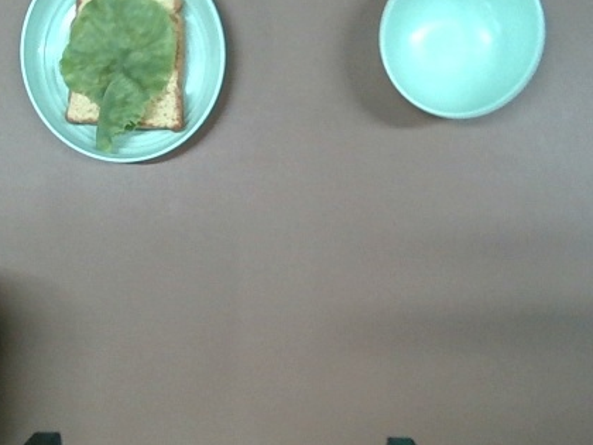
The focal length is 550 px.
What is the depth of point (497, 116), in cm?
51.9
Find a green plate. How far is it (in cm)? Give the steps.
Pixel: (51, 10)
Edge pixels: (21, 52), (225, 52)
Size in pixels = 225 - 21 = 204 px
Actual size: about 19.9 cm
Depth = focal length * actual size / size in pixels = 550 * 19.9 / 204 = 53.7 cm
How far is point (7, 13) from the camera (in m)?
0.543
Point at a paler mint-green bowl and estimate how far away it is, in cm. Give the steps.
Pixel: (462, 24)
Edge pixels: (380, 34), (544, 34)
Size in pixels = 544 - 380 = 164 px
Actual size: about 13.5 cm
Depth = focal length * actual size / size in pixels = 550 * 13.5 / 164 = 45.3 cm
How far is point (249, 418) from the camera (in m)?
0.586
